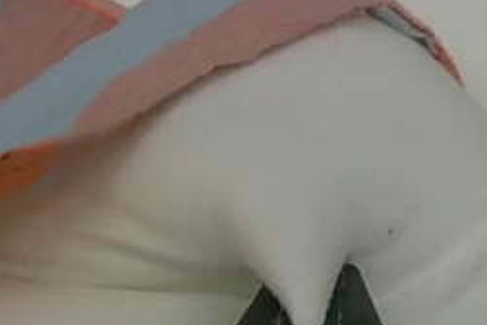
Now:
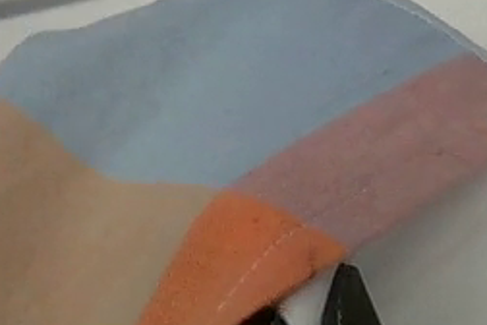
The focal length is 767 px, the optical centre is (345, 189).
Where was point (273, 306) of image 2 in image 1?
on the gripper
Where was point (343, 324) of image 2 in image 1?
on the gripper
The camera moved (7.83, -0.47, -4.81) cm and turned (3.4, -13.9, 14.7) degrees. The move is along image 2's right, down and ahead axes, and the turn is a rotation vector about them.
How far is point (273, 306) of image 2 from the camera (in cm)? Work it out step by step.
In image 1: it moves with the camera, so can't triangulate
Depth ≈ 12.2 cm
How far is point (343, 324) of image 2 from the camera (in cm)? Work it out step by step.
In image 1: it moves with the camera, so can't triangulate
Depth ≈ 11.3 cm
